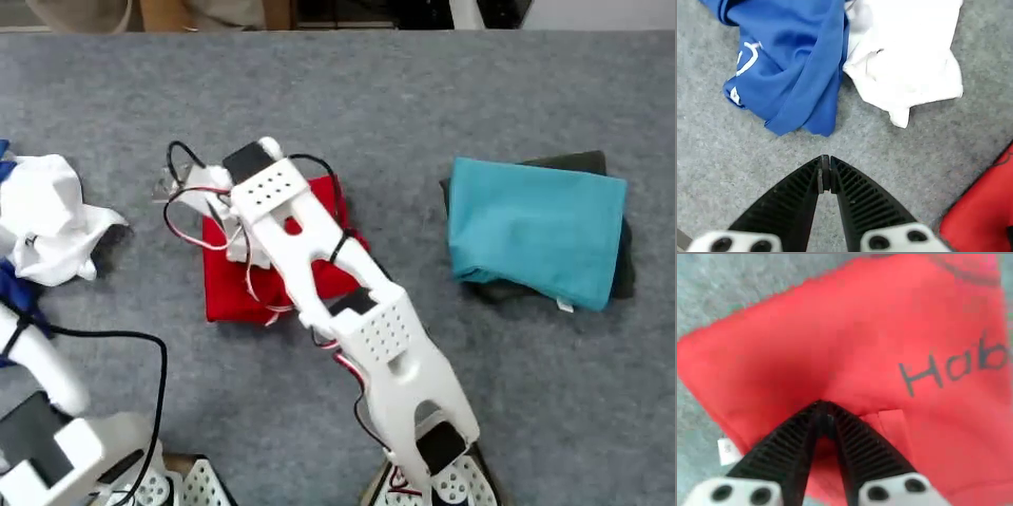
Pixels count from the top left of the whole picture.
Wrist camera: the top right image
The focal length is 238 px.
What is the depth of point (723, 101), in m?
0.24
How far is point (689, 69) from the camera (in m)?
0.24
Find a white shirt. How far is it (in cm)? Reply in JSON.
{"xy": [908, 58], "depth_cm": 21.0}
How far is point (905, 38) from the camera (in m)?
0.20
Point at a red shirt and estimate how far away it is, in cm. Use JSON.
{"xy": [981, 221], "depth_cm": 25.8}
